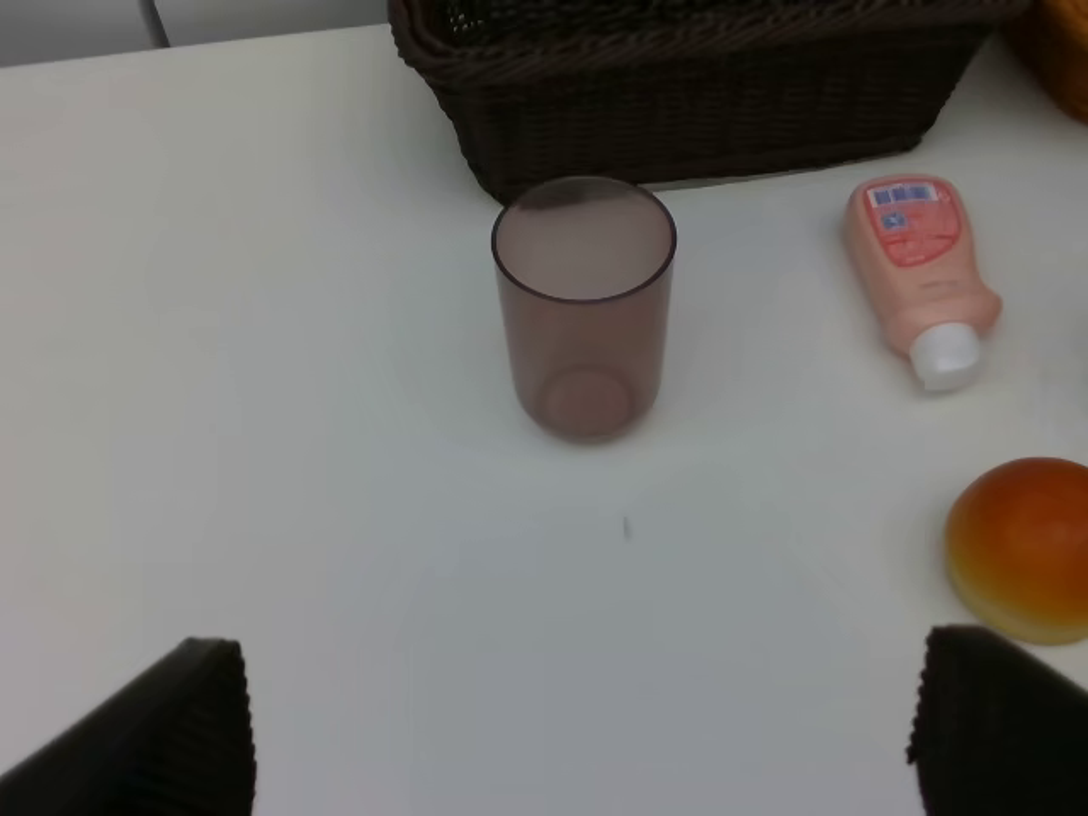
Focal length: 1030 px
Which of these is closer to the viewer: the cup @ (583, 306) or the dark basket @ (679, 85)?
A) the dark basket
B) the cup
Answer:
B)
